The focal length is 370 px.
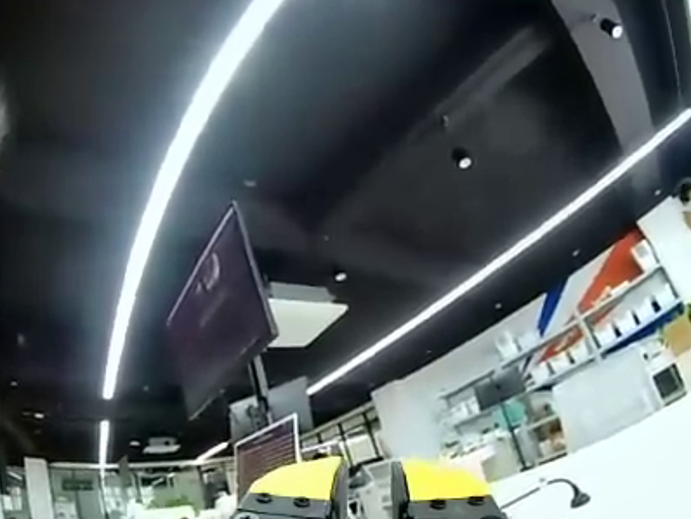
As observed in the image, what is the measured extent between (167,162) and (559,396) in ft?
9.216

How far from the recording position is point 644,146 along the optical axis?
9.102 feet

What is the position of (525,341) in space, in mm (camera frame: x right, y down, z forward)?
(2843, 1252, 5203)

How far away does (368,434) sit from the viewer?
18.180ft

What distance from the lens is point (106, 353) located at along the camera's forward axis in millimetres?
3936

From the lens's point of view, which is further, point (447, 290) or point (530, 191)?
point (447, 290)

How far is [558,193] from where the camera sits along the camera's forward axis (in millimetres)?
3700

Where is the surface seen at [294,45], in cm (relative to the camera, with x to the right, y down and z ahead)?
(-35.1, -139.1, 207.4)

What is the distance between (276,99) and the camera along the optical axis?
235.6cm

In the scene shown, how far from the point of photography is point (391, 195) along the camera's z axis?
329.1cm

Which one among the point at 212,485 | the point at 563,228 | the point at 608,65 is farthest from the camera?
the point at 212,485

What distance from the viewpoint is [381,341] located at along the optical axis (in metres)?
5.045

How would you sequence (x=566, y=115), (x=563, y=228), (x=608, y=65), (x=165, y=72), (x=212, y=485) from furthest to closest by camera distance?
(x=212, y=485) → (x=563, y=228) → (x=566, y=115) → (x=608, y=65) → (x=165, y=72)

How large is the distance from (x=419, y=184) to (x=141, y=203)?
2.413 metres

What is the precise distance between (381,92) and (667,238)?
14.689 ft

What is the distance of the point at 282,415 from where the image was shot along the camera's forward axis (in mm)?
2040

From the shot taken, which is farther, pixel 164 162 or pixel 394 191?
pixel 394 191

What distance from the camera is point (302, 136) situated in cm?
264.9

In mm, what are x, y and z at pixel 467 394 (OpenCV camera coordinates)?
(2018, 2224, 5521)

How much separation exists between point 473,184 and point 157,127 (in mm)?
2812

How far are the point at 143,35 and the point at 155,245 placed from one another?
1881 mm

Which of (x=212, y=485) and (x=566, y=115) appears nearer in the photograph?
(x=566, y=115)

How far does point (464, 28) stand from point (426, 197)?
5.426 feet
